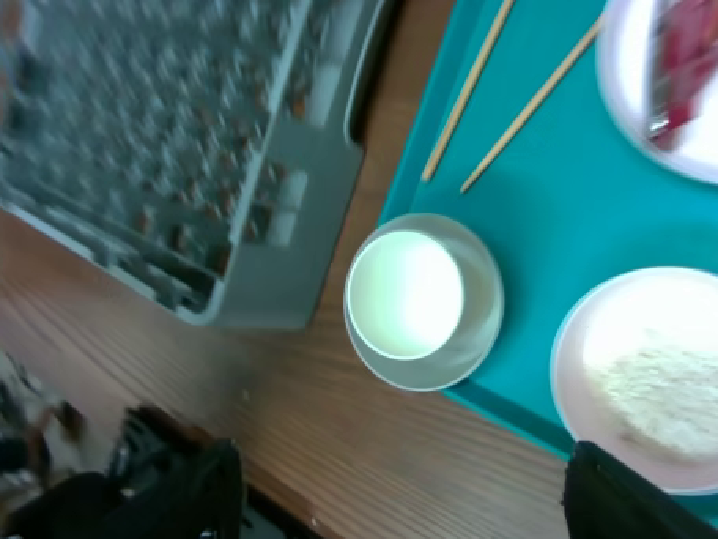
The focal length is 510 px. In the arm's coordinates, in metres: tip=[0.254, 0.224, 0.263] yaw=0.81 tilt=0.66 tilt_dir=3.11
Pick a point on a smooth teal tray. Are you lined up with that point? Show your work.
Smooth teal tray: at (583, 213)
Going straight down, the gripper lands at: (590, 354)
Error right in the image ≈ -0.005 m
Error up in the image ≈ 0.093 m
Image right, in the arm's axes = (cos(yaw), sin(yaw)) = (cos(0.81), sin(0.81)) = (0.689, 0.724)
Image up, in the arm's axes = (-sin(yaw), cos(yaw)) = (-0.724, 0.689)
Move = error right × image right + error up × image up = -0.005 × (0.689, 0.724) + 0.093 × (-0.724, 0.689) = (-0.071, 0.060) m
New position = tip + move = (0.254, 0.224) + (-0.071, 0.060) = (0.183, 0.284) m
Distance to move = √((-0.071)² + 0.060²) = 0.093 m
Lined up (within 0.02 m)? 0.093 ≥ 0.02, so no
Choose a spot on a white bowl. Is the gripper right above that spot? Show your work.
White bowl: at (698, 478)
Going straight down, the gripper lands at: (590, 354)
Error right in the image ≈ 0.057 m
Error up in the image ≈ -0.062 m
Image right, in the arm's axes = (cos(yaw), sin(yaw)) = (cos(0.81), sin(0.81)) = (0.689, 0.724)
Image up, in the arm's axes = (-sin(yaw), cos(yaw)) = (-0.724, 0.689)
Move = error right × image right + error up × image up = 0.057 × (0.689, 0.724) + (-0.062) × (-0.724, 0.689) = (0.084, -0.001) m
New position = tip + move = (0.254, 0.224) + (0.084, -0.001) = (0.338, 0.223) m
Distance to move = √(0.084² + (-0.001)²) = 0.084 m
Lined up (within 0.02 m)? 0.084 ≥ 0.02, so no
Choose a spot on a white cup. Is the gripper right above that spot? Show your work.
White cup: at (403, 279)
Going straight down, the gripper lands at: (590, 354)
Error right in the image ≈ -0.099 m
Error up in the image ≈ 0.046 m
Image right, in the arm's axes = (cos(yaw), sin(yaw)) = (cos(0.81), sin(0.81)) = (0.689, 0.724)
Image up, in the arm's axes = (-sin(yaw), cos(yaw)) = (-0.724, 0.689)
Move = error right × image right + error up × image up = -0.099 × (0.689, 0.724) + 0.046 × (-0.724, 0.689) = (-0.102, -0.040) m
New position = tip + move = (0.254, 0.224) + (-0.102, -0.040) = (0.152, 0.184) m
Distance to move = √((-0.102)² + (-0.040)²) = 0.110 m
Lined up (within 0.02 m)? 0.110 ≥ 0.02, so no
